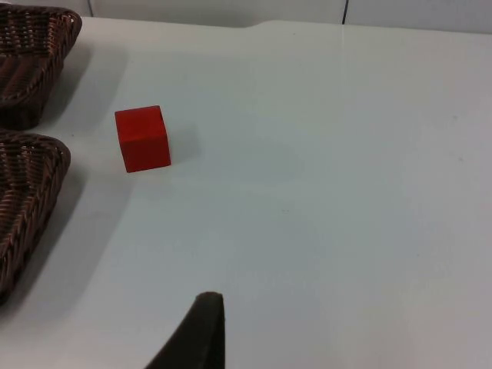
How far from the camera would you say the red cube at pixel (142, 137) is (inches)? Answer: about 19.2 inches
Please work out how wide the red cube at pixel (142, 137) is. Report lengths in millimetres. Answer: about 49 millimetres
